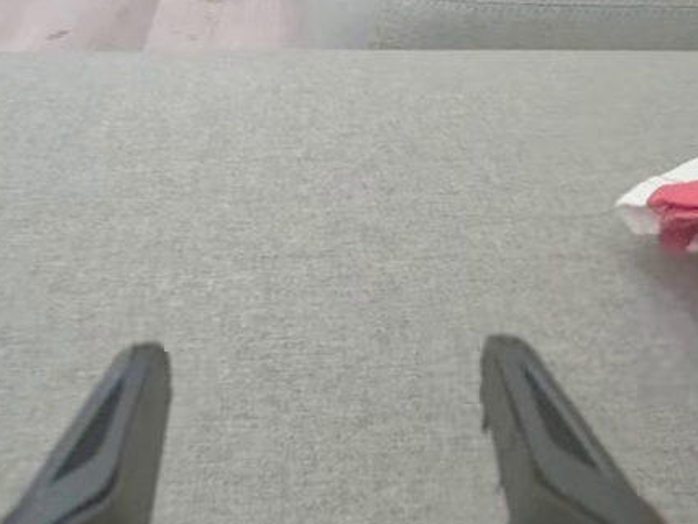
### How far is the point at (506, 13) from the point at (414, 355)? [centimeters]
About 45.6 cm.

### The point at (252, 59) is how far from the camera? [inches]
Depth: 16.0 in.

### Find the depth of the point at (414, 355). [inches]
About 8.9 in from the camera.

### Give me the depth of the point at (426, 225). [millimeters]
Depth: 274 mm.

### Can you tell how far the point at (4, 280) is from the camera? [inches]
It's 9.7 in away.

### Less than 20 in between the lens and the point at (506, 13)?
nope

